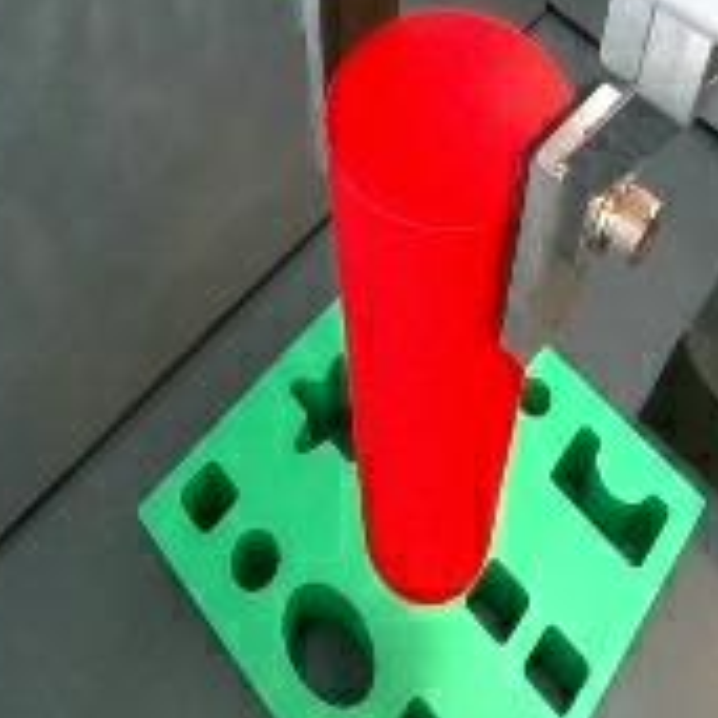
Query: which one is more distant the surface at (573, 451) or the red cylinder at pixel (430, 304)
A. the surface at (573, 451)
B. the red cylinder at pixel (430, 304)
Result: A
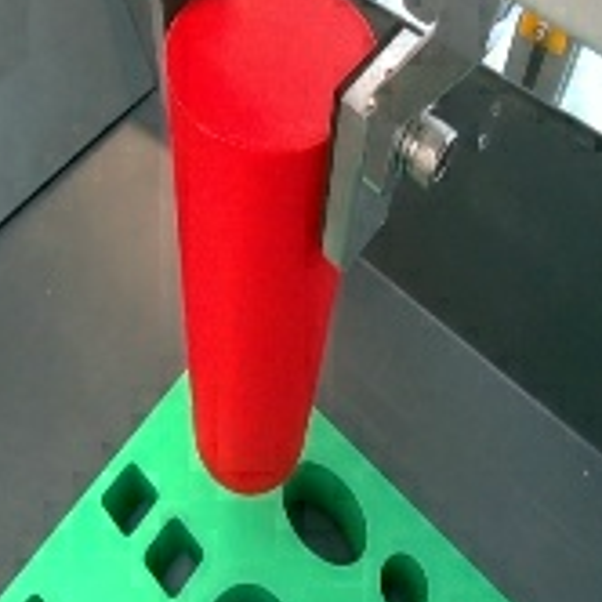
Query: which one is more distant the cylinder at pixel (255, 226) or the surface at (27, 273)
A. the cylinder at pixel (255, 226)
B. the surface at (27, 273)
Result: B
